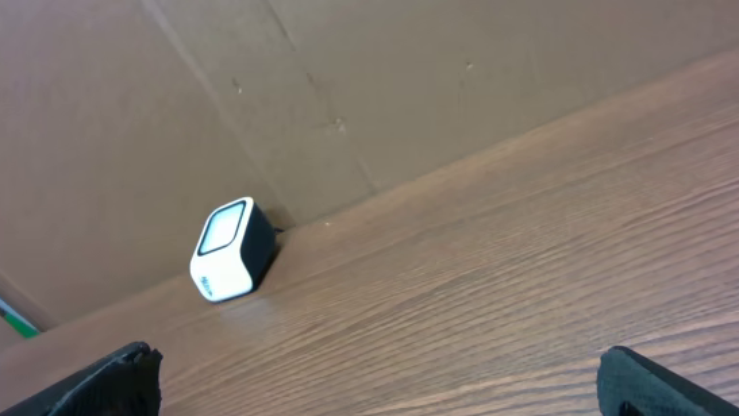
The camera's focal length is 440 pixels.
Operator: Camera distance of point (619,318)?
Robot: about 28.4 centimetres
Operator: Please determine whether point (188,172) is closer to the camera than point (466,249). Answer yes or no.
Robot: no
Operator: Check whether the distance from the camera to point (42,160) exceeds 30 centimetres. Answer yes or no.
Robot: yes
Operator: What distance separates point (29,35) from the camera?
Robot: about 61.5 centimetres
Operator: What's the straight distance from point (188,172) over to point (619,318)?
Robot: about 62.1 centimetres
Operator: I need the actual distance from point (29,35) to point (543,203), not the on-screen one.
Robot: about 70.4 centimetres
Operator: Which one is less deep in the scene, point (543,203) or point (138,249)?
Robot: point (543,203)
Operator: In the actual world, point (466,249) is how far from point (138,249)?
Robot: about 62.5 centimetres
